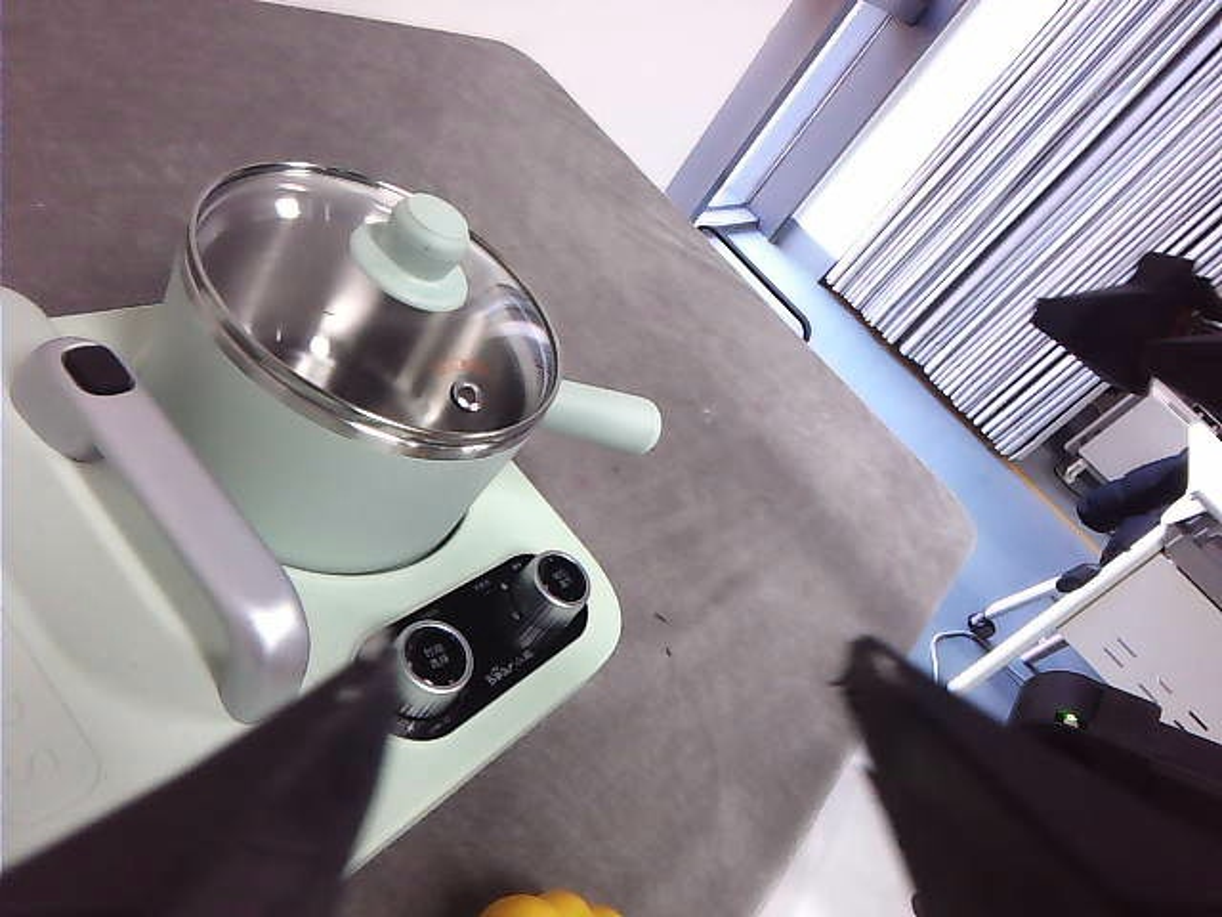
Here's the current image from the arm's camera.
If you slide a card upward over the picture from the bottom, which of the lid or the knob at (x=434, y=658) disappears sooner?
=> the knob
Ranking the objects by how close they appear to the image's bottom edge, closest first, does the lid rank above the knob?
=> no
